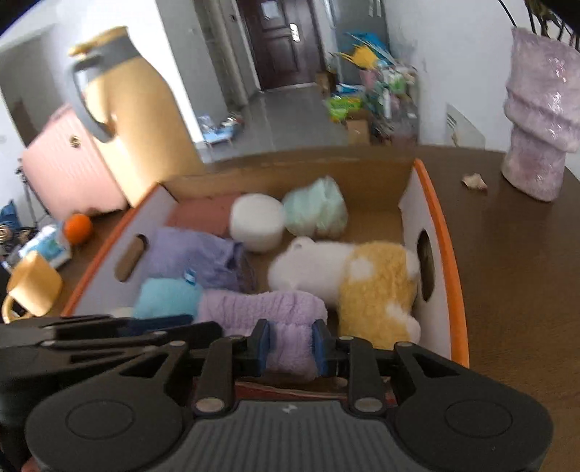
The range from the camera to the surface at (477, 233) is 24.8 centimetres.
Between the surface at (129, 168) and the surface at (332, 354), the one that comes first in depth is the surface at (332, 354).
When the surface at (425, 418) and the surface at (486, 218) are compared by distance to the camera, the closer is the surface at (425, 418).
